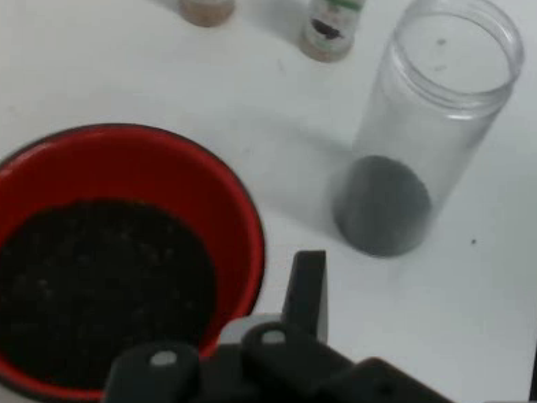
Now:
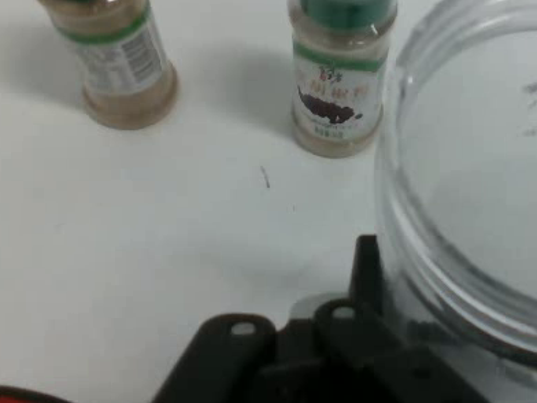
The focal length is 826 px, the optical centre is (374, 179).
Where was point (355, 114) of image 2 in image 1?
[341, 35]
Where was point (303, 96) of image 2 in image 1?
[313, 20]
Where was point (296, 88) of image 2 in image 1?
[309, 15]
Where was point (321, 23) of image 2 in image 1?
out of view
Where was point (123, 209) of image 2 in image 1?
[198, 70]
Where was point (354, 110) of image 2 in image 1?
[340, 32]
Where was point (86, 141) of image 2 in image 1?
[178, 29]
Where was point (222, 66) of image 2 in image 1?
[260, 0]
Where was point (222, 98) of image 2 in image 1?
[259, 18]
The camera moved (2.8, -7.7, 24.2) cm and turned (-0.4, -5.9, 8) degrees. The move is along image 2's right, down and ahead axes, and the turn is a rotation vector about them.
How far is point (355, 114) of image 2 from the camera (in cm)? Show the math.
In image 1: (341, 35)
Lens distortion: small
Corrected for the turn = (341, 35) rotated by (0.4, 5.9, -8) degrees = (406, 29)
Disparity in y = 29 - 114 = -85 px
Pixels from centre = 29 - 179 = -150 px
Depth = (focal length * move down - pixels from centre * move ahead) / disparity = (826 * (-7.7) - (-150) * 24.2) / (-85) = (-6360.2 - (-3630)) / (-85) = -2730.2 / (-85) = 32.1 cm
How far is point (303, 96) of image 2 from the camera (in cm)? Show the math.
In image 1: (313, 20)
Lens distortion: small
Corrected for the turn = (313, 20) rotated by (0.4, 5.9, -8) degrees = (376, 19)
Disparity in y = 19 - 96 = -77 px
Pixels from centre = 19 - 179 = -160 px
Depth = (focal length * move down - pixels from centre * move ahead) / disparity = (826 * (-7.7) - (-160) * 24.2) / (-77) = (-6360.2 - (-3872)) / (-77) = -2488.2 / (-77) = 32.3 cm
